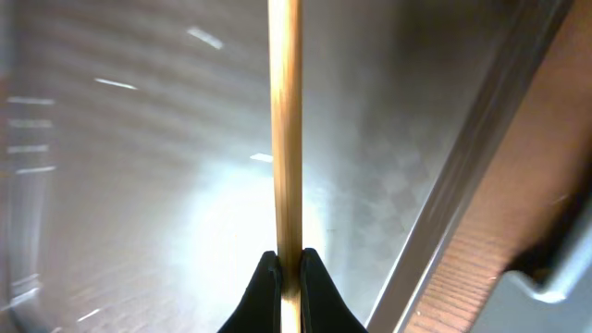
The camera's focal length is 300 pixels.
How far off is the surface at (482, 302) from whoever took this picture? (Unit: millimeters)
178mm

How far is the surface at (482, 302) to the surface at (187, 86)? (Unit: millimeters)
220mm

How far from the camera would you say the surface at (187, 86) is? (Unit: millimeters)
183mm

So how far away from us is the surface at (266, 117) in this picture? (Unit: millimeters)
177mm

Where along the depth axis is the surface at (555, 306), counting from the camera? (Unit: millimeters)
132mm

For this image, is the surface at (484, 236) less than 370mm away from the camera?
yes

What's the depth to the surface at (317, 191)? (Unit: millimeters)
182mm

